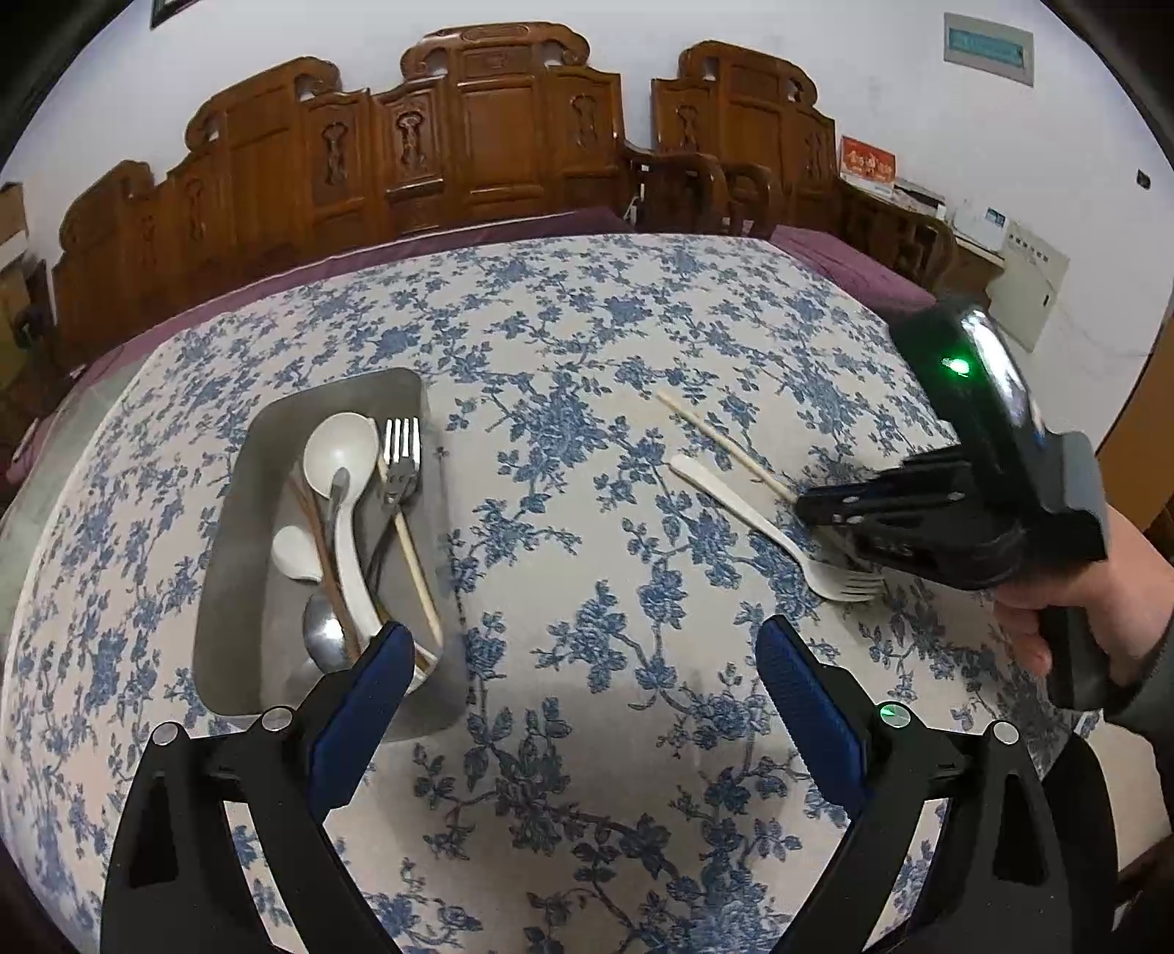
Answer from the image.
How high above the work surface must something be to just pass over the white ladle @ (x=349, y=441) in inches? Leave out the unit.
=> 1.2
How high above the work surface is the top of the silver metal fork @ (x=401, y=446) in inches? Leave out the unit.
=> 0.8
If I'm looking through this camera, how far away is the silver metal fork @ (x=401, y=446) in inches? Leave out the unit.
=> 10.5
